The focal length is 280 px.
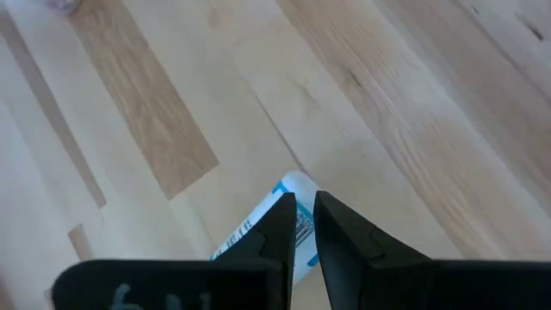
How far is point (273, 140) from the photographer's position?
173 mm

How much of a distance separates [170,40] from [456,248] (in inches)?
8.60

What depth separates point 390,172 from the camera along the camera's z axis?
15.5cm

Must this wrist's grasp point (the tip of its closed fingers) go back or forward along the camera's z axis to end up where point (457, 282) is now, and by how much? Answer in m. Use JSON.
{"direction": "back", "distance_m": 0.074}

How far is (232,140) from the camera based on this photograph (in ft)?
0.589

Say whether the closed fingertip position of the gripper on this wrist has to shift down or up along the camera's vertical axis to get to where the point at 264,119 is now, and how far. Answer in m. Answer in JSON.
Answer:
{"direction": "up", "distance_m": 0.042}

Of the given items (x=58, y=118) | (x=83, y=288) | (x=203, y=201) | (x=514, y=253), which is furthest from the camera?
(x=58, y=118)

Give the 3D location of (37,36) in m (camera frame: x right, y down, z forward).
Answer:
(-0.196, -0.099, 0.227)

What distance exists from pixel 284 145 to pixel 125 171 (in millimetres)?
118

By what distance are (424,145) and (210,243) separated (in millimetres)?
141

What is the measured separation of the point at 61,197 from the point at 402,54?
259 millimetres

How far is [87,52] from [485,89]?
0.269 meters

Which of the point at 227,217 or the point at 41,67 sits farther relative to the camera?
the point at 41,67

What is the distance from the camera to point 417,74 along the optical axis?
154 mm

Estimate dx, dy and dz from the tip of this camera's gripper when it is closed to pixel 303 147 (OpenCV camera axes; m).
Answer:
(0.006, -0.024, 0.058)

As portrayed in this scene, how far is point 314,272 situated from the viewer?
16.2 centimetres

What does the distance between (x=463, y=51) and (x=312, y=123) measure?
3.49 inches

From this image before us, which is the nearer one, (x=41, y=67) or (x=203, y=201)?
(x=203, y=201)

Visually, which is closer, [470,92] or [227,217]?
[470,92]

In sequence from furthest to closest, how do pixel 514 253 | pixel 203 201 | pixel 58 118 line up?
1. pixel 58 118
2. pixel 203 201
3. pixel 514 253

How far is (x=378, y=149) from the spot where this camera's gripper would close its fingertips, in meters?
0.071

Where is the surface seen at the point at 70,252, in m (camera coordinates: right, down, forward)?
(-0.155, 0.072, 0.208)

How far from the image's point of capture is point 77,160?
211mm

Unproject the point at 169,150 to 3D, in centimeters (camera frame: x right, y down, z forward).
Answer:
(-7.3, -0.4, 19.1)

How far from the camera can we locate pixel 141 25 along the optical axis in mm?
202

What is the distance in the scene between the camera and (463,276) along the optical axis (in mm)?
35

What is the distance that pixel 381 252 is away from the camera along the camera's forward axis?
0.060 metres
